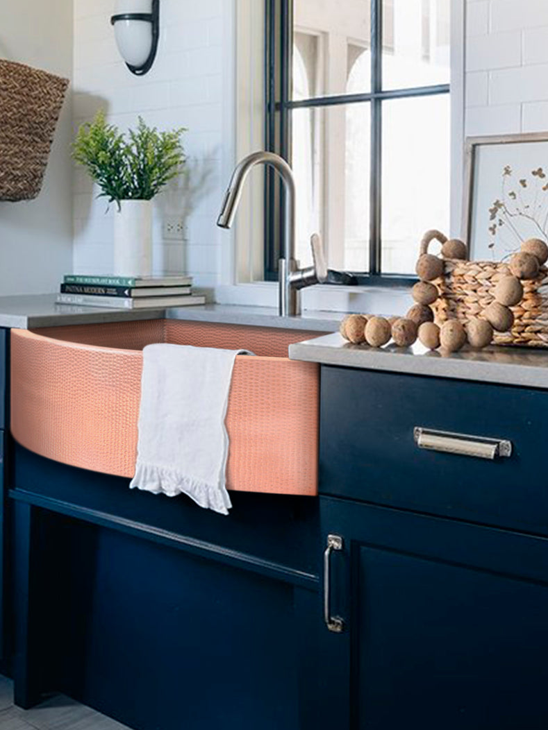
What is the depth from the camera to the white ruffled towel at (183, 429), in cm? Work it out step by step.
Opposite edges: (222, 348), (201, 507)
True span parallel to the image plane ~ 29.9 cm
Apparent span = sqrt((222 - 201)**2 + (507 - 348)**2) = 160 px
Focal length ~ 990 px
Depth = focal length * true span / apparent span = 990 * 29.9 / 160 = 185.0 cm
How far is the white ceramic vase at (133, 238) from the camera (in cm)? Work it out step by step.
Opposite edges: (133, 199), (132, 277)
True span parallel to the image plane ~ 22.0 cm
Apparent span = sqrt((133 - 132)**2 + (277 - 199)**2) = 78 px
Depth = focal length * true span / apparent span = 990 * 22.0 / 78 = 279.2 cm
